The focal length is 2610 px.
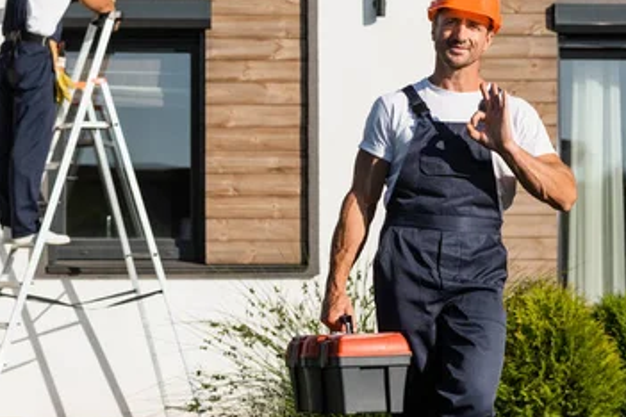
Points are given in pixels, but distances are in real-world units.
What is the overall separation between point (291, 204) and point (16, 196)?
2064 millimetres

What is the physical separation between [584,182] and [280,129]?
2.07 m

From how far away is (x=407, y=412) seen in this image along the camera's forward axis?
27.5 feet

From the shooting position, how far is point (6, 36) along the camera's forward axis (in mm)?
13918

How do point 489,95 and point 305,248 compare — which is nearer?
point 489,95

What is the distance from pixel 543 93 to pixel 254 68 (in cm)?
174

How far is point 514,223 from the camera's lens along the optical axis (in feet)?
50.8

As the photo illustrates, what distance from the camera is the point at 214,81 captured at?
1530 cm

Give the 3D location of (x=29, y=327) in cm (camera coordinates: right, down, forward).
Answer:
(-164, 69, 1510)

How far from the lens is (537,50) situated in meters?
15.6

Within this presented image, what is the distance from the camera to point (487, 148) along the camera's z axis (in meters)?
8.21

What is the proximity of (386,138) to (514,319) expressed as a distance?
4.07 m

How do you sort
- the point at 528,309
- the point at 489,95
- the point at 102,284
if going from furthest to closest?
the point at 102,284
the point at 528,309
the point at 489,95

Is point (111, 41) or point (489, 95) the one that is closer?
point (489, 95)

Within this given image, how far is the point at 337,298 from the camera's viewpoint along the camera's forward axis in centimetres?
834

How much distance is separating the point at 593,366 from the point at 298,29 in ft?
12.8

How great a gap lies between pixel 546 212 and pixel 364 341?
7.66m

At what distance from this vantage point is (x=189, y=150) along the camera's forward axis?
15.6 meters

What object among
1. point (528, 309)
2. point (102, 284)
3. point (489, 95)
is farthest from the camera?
point (102, 284)

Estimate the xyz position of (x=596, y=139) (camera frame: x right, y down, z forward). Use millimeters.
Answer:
(1754, -425, 16168)

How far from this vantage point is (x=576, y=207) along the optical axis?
16.1 m

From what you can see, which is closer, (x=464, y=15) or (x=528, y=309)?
(x=464, y=15)

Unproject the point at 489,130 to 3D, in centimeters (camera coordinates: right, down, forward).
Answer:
(53, -24, 792)
